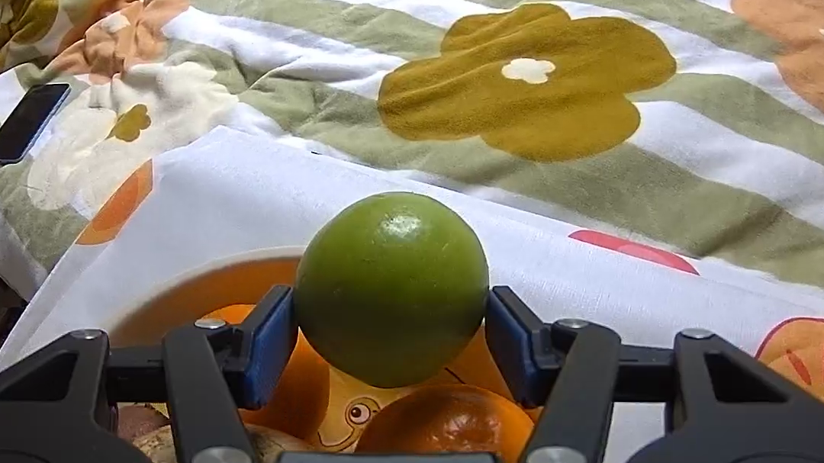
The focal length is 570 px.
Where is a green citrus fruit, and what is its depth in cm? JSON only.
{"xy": [392, 289], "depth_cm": 12.5}
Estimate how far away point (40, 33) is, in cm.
72.0
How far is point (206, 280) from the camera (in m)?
0.21
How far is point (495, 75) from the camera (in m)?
0.56
